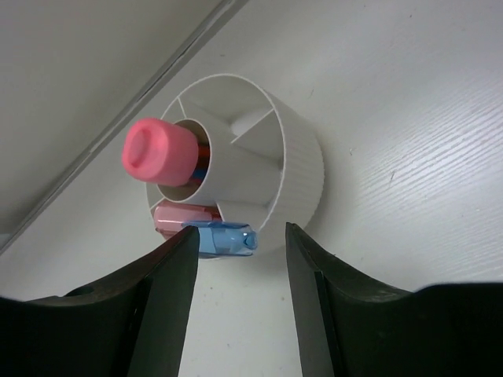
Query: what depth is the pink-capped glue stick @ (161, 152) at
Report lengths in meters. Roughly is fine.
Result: About 0.19 meters
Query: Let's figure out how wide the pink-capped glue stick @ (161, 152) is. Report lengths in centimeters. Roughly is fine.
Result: About 5 centimeters
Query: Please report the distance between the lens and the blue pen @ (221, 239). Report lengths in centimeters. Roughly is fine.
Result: About 21 centimeters
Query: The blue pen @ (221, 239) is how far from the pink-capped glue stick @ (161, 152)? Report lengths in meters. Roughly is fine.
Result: About 0.07 meters
